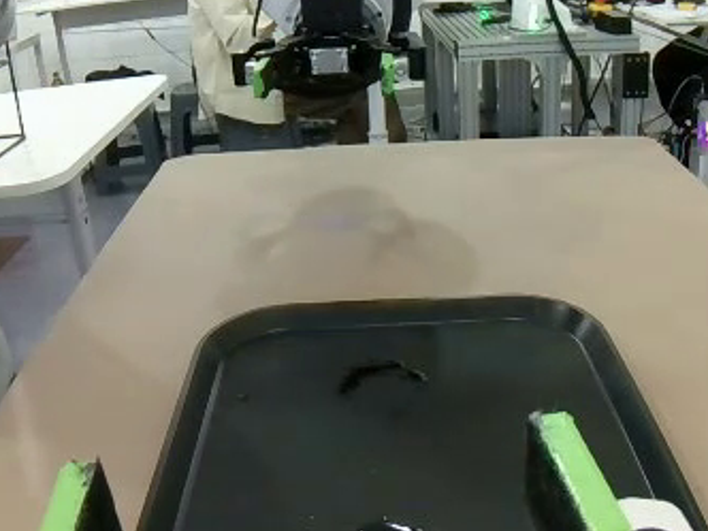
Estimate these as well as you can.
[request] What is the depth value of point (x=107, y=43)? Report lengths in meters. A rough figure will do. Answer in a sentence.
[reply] From the viewpoint of this photo, point (x=107, y=43) is 3.35 m away.
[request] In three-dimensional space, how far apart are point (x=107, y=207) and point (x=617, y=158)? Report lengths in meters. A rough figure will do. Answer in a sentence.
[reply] A string stretched from point (x=107, y=207) to point (x=617, y=158) would measure 2.63 m.
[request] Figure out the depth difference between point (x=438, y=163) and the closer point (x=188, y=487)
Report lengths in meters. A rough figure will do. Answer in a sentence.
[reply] The depth offset of point (x=438, y=163) relative to point (x=188, y=487) is 0.44 m.
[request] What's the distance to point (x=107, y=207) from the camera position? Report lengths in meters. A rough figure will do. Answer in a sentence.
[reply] Seen from the camera, point (x=107, y=207) lies at a depth of 3.10 m.
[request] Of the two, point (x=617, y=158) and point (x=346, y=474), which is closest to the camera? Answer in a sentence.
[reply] Between point (x=617, y=158) and point (x=346, y=474), the one that comes first in depth is point (x=346, y=474).
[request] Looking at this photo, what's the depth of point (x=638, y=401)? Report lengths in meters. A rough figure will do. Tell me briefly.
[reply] Judging by eye, point (x=638, y=401) is 0.41 m from the camera.
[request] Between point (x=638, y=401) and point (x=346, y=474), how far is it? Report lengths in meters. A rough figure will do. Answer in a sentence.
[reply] The direct distance between point (x=346, y=474) and point (x=638, y=401) works out to 0.17 m.
